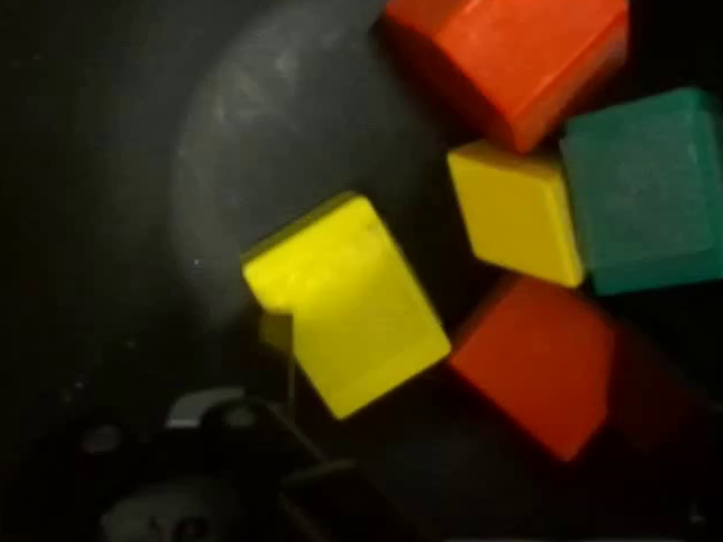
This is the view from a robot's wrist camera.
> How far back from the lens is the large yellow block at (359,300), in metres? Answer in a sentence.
The large yellow block at (359,300) sits 0.164 metres from the camera.
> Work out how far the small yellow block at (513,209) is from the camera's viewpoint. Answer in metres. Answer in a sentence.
From where the picture was taken, the small yellow block at (513,209) is about 0.164 metres away.
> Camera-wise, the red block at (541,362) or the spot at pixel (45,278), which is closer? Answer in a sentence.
For the red block at (541,362) versus the spot at pixel (45,278), closer to the camera is the spot at pixel (45,278).
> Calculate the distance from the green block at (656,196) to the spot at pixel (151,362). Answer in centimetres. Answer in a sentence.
distance from the green block at (656,196) to the spot at pixel (151,362) is roughly 9.9 centimetres
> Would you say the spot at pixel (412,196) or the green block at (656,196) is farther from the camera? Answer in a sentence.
Of the spot at pixel (412,196) and the green block at (656,196), the one with the larger depth is the spot at pixel (412,196).
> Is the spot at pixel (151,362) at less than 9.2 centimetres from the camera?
No
